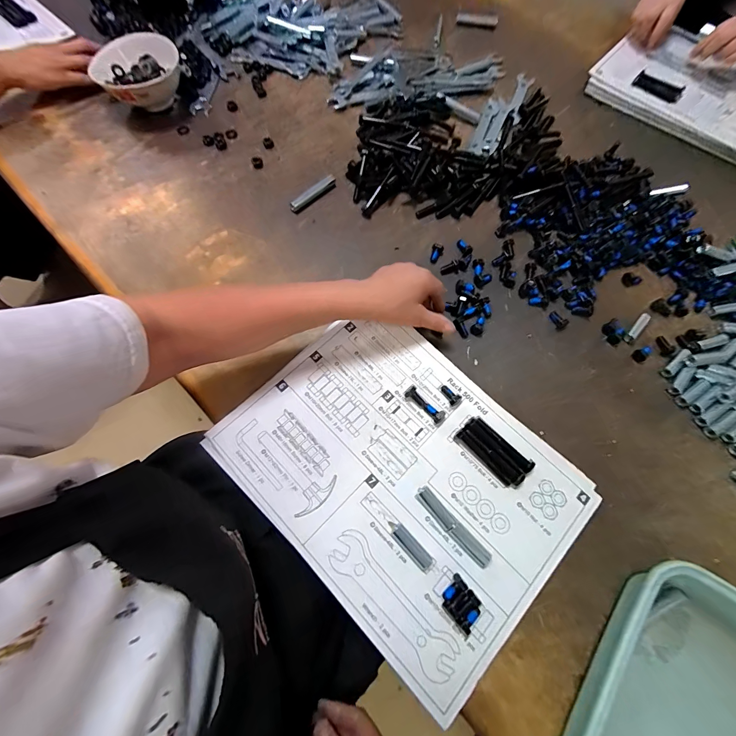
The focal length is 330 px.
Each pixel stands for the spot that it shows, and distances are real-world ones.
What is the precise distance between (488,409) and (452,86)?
2.165 feet

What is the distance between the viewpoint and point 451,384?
420 millimetres

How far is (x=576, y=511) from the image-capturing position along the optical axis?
14.55 inches

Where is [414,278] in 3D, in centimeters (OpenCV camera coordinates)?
(5.3, -10.3, 38.1)

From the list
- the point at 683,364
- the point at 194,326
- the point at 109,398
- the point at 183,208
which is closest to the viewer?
the point at 109,398

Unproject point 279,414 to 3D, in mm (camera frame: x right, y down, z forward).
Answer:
(-105, 55, 400)

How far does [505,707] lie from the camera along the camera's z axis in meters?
0.329

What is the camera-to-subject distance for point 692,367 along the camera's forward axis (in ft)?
1.439

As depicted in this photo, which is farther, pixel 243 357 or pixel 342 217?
pixel 342 217

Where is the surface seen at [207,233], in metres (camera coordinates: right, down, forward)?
(-0.241, -0.202, 0.504)

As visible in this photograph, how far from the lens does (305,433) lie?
39.5cm

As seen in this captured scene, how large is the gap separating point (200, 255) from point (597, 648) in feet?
2.241

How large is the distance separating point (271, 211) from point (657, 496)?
2.170 feet

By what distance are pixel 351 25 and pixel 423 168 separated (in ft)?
1.423

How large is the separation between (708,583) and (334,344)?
45.3 centimetres

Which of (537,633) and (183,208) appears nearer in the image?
(537,633)

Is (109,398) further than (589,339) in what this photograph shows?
No

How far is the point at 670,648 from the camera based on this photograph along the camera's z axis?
337 mm

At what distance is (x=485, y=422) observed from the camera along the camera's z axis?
402 mm

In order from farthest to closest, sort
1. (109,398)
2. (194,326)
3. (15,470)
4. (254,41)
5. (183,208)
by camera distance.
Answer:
(254,41), (183,208), (194,326), (109,398), (15,470)

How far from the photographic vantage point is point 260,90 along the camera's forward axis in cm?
63.1

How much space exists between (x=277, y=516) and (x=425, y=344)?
0.270 metres

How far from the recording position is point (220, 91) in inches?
25.04
